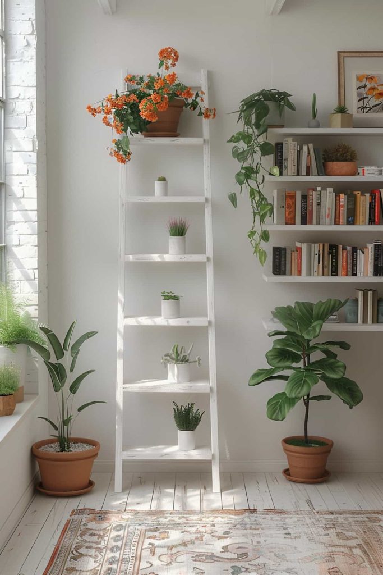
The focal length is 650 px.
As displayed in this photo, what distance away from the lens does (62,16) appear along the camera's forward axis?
370 centimetres

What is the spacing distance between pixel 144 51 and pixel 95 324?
63.0 inches

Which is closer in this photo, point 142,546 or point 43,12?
point 142,546

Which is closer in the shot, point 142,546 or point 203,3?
point 142,546

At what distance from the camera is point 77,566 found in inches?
105

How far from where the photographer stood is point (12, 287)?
3479 mm

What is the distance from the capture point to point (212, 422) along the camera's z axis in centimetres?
356

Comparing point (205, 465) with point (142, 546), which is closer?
point (142, 546)

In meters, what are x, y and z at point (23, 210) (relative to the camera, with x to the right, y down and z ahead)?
(-0.92, -0.42, 3.53)

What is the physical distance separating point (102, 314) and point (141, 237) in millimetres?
507

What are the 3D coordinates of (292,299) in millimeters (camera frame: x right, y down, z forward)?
(598, 71, 3803)

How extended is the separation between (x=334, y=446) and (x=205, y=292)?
1.20m

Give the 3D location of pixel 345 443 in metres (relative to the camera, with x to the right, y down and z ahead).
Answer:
(0.92, 0.93, 3.85)

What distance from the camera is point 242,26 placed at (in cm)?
370

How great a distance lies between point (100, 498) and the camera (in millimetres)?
3408

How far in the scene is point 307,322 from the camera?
3484mm

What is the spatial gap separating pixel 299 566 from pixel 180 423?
1.12 metres

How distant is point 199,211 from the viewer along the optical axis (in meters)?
3.77

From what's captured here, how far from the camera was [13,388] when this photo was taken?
124 inches

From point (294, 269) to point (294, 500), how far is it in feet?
4.07

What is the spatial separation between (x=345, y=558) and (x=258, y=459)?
1.14 meters
